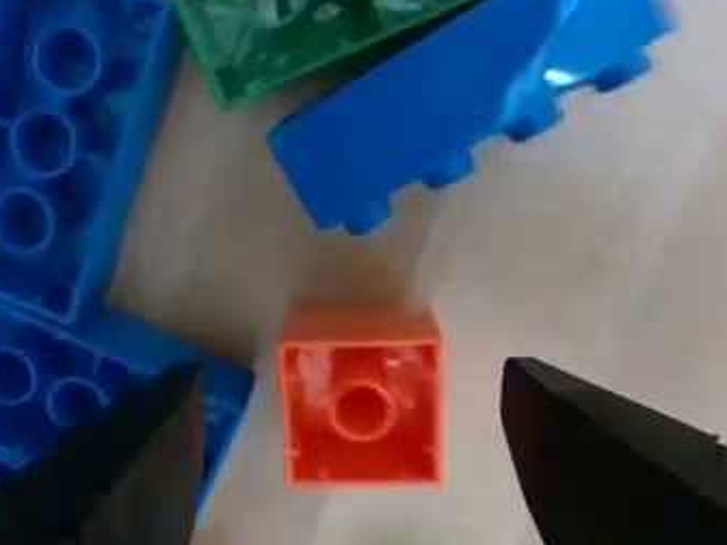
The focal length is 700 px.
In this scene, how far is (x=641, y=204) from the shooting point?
0.509 feet

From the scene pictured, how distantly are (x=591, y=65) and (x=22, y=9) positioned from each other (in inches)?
3.97

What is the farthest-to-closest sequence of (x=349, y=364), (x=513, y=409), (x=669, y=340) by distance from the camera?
(x=669, y=340)
(x=349, y=364)
(x=513, y=409)

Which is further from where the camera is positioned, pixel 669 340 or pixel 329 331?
pixel 669 340

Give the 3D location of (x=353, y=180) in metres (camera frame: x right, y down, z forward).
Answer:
(-0.002, -0.016, 0.120)

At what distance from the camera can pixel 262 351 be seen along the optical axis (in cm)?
16.0

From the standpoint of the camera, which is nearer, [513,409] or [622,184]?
[513,409]

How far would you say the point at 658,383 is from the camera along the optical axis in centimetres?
16.6

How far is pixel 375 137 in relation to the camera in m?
0.118

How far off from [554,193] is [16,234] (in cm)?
11.1

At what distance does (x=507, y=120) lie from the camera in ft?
0.391

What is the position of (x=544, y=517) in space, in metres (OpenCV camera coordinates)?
(0.023, 0.031, 0.092)

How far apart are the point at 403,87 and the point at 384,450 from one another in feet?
0.235

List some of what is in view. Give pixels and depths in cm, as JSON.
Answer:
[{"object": "small orange block", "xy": [362, 399], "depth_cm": 14.2}]

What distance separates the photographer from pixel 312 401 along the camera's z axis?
5.56 inches

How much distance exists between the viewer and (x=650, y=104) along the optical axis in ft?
0.491

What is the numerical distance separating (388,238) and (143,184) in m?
0.055

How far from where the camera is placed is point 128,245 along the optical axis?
0.152m
